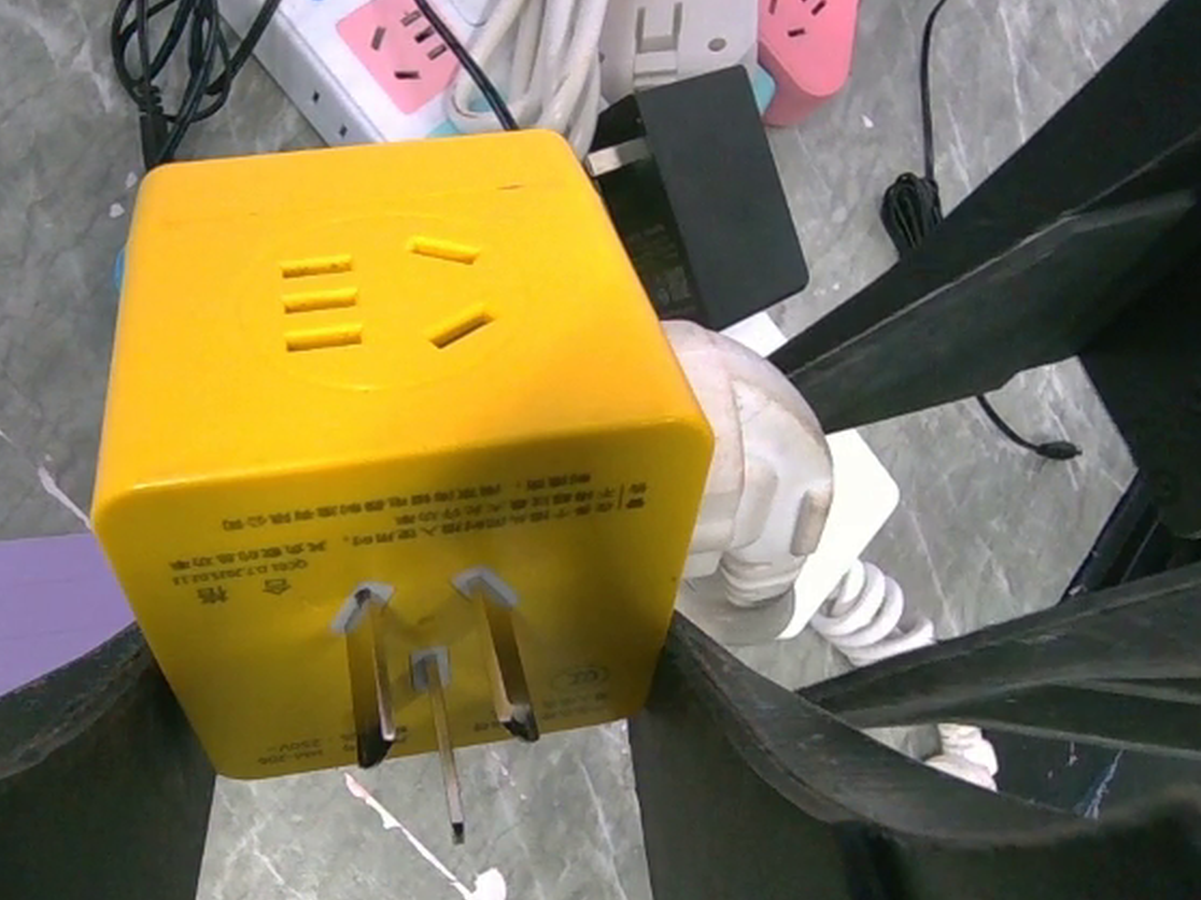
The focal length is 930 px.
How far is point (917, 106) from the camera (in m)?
0.41
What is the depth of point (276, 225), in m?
0.11
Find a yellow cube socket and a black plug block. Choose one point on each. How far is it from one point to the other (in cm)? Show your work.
Yellow cube socket: at (405, 457), depth ≈ 8.4 cm
Black plug block: at (683, 166), depth ≈ 27.0 cm
Offset in the image plane ≈ 11.4 cm
Depth offset = 27.0 - 8.4 = 18.6 cm
Total distance = √(offset in the image plane² + depth offset²) = √(11.4² + 18.6²) = 21.8 cm
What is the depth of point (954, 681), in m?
0.13
